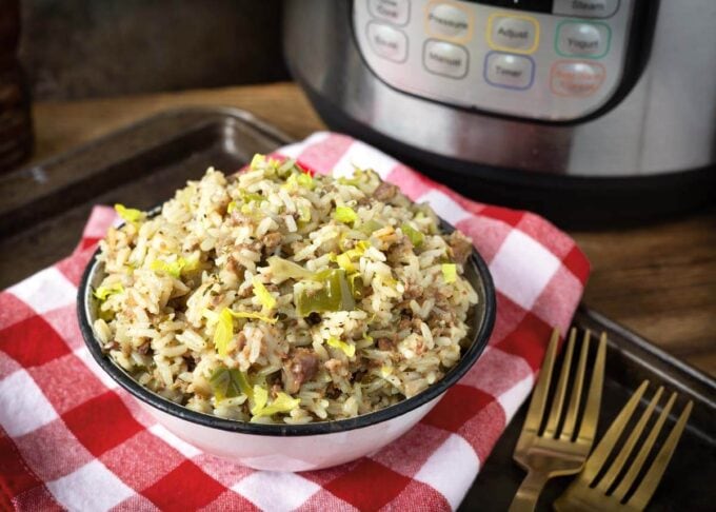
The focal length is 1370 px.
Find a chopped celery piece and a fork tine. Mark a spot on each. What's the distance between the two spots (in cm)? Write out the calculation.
Chopped celery piece: pixel (326, 295), depth ≈ 42.2 cm
Fork tine: pixel (576, 391), depth ≈ 47.8 cm
Gap in the image plane ≈ 9.2 cm
Depth gap = 47.8 - 42.2 = 5.6 cm
Total distance = √(gap in the image plane² + depth gap²) = √(9.2² + 5.6²) = 10.8 cm
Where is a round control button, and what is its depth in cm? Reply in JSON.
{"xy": [576, 78], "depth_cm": 51.6}
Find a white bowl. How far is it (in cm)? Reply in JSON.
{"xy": [295, 437], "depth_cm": 40.8}
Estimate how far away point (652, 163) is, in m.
0.537
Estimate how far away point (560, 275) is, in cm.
52.2
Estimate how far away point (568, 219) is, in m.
0.576
